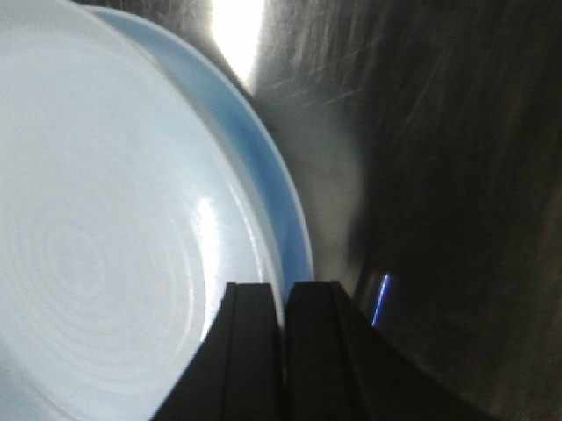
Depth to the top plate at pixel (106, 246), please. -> 16.4 centimeters
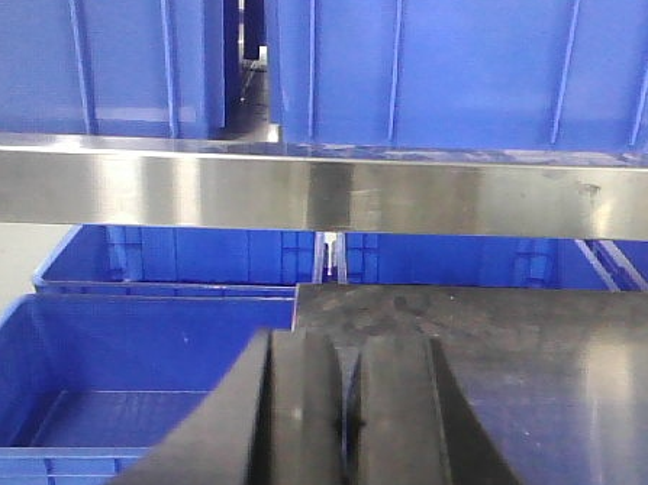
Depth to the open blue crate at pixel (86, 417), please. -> 101.1 centimeters
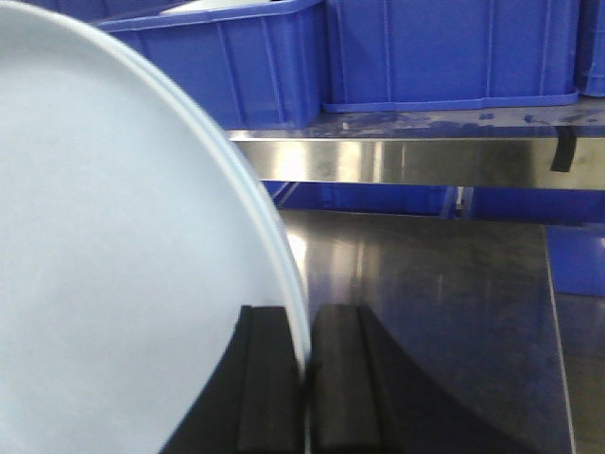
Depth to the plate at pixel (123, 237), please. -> 15.0 centimeters
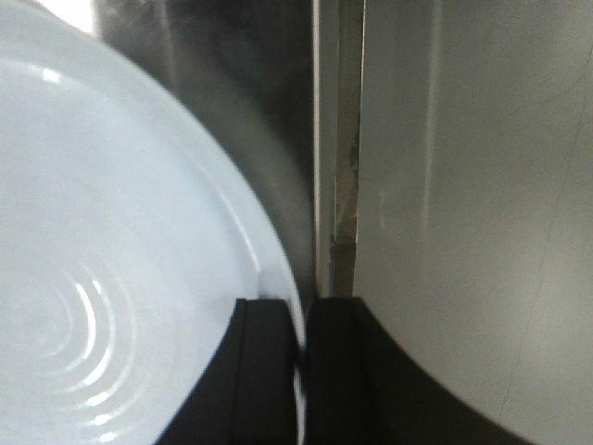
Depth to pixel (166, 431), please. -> 7.0 centimeters
